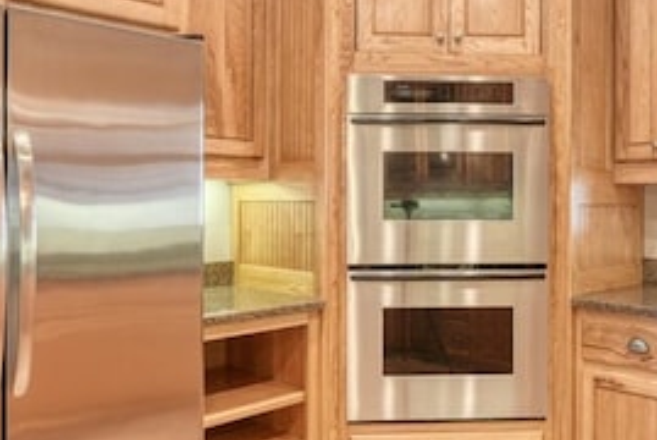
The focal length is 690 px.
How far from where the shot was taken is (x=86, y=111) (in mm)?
1834

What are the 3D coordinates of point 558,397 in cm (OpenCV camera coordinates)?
(84, 64, 243)

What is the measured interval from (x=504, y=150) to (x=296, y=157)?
2.52 feet

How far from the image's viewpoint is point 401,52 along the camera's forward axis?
248 centimetres

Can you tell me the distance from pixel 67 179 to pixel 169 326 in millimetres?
465

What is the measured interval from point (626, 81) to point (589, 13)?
304 millimetres

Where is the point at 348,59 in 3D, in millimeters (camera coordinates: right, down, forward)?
(87, -575, 2495)

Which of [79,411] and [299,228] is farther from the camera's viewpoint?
[299,228]

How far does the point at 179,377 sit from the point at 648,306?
1.48 metres

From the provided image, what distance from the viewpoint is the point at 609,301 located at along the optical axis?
233cm

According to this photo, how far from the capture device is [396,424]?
2.51m

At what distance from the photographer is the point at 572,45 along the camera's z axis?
236 cm

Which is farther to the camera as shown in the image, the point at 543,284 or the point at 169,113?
the point at 543,284

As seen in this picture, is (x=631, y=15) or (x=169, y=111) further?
(x=631, y=15)

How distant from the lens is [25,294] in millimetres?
1724

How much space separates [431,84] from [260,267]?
1008 millimetres

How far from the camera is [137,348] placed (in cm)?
193

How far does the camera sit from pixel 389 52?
2483 mm

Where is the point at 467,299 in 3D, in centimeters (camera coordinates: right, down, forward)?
(51, 28, 245)

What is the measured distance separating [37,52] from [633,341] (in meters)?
1.95

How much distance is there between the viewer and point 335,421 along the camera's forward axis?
8.31ft
